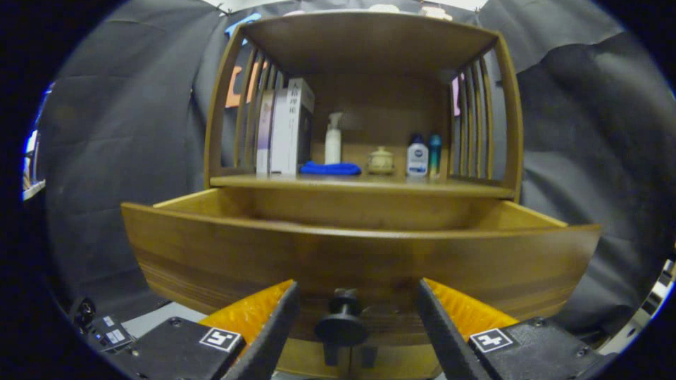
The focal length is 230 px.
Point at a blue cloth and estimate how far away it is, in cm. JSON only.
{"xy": [329, 169], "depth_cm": 52.5}
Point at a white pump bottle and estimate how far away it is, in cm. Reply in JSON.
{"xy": [333, 140], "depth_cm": 61.2}
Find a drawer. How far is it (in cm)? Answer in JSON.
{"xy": [363, 259], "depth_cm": 14.2}
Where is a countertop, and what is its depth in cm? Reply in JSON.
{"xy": [356, 184], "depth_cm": 33.6}
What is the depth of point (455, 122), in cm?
59.5
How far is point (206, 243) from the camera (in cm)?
14.3
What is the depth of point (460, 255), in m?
0.140
